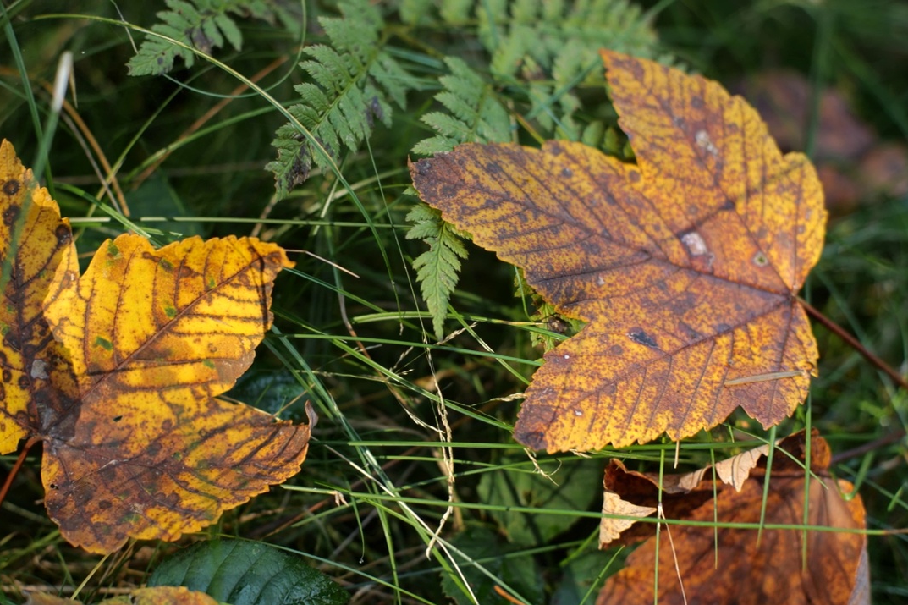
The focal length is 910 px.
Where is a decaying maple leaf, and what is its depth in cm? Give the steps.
Position in the image: (652, 262)
Opposite edges: (574, 142), (766, 425)
Size in pixels = √((766 − 574)² + (425 − 142)²) = 342 px
Real size ≈ 10.3 cm
Depth = focal length × real size / size in pixels = 910 × 10.3 / 342 = 27.4 cm
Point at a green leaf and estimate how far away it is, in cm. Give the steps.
Position in the image: (250, 575)
Opposite edges: (159, 565), (349, 595)
Size in pixels = √((349 − 159)² + (595 − 565)²) = 192 px
Real size ≈ 5.4 cm
Depth = focal length × real size / size in pixels = 910 × 5.4 / 192 = 25.6 cm
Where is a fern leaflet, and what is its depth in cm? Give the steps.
Position in the image: (436, 261)
Opposite edges: (431, 207), (443, 335)
Size in pixels = √((443 − 431)² + (335 − 207)²) = 129 px
Real size ≈ 3.7 cm
Depth = focal length × real size / size in pixels = 910 × 3.7 / 129 = 26.1 cm
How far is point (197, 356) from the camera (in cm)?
25.1
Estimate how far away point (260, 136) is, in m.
0.380
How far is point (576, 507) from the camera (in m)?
0.297
